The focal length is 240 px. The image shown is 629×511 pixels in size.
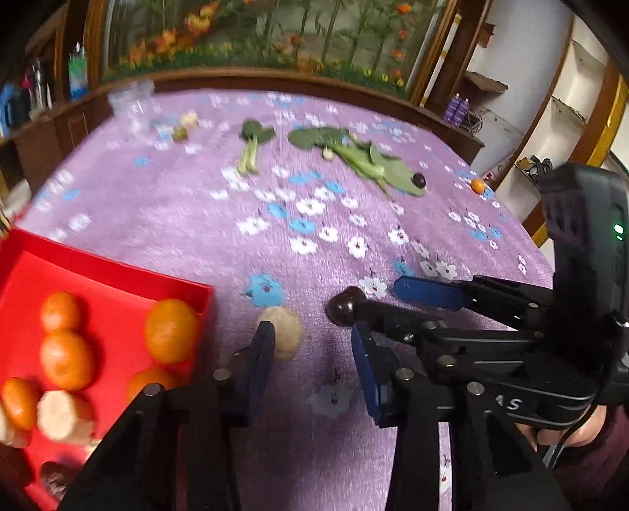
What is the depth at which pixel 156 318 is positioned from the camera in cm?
10.1

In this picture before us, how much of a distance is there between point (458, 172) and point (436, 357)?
526 mm

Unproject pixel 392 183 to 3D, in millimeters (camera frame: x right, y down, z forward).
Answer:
(106, -109, 302)

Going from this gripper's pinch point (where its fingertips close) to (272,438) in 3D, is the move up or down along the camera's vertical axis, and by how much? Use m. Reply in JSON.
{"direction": "down", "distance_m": 0.061}

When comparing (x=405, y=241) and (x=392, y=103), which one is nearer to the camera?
(x=405, y=241)

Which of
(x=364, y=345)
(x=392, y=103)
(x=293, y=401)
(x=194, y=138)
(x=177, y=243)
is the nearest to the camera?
(x=364, y=345)

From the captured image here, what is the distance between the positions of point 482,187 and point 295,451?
0.534 m

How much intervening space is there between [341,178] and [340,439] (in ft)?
0.874

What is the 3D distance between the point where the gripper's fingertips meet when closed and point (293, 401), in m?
0.046

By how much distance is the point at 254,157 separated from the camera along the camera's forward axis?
26.2 cm

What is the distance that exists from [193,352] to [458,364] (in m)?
0.114

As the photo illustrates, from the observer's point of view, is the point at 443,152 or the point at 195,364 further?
the point at 443,152

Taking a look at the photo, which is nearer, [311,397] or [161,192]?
[311,397]

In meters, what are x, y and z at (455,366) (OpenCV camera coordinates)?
(0.053, 0.038, 0.073)

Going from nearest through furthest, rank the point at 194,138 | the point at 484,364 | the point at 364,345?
the point at 484,364 < the point at 364,345 < the point at 194,138

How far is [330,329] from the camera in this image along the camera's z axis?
0.518 feet

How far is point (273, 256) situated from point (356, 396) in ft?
0.386

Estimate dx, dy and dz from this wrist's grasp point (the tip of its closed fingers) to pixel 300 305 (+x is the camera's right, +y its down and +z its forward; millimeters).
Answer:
(-9, -7, 34)

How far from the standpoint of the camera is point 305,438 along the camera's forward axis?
11.0 centimetres

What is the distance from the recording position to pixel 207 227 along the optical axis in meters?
0.185

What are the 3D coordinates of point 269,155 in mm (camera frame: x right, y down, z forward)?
(-56, -138, 280)

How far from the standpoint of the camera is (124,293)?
12.8 cm

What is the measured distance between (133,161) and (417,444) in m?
0.360

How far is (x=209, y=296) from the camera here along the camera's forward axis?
11.6 centimetres

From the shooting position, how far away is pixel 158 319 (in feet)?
0.329

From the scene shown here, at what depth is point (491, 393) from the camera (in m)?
0.061

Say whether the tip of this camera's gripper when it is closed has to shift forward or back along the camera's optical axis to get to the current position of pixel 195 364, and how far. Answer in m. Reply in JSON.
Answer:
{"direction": "back", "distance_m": 0.031}
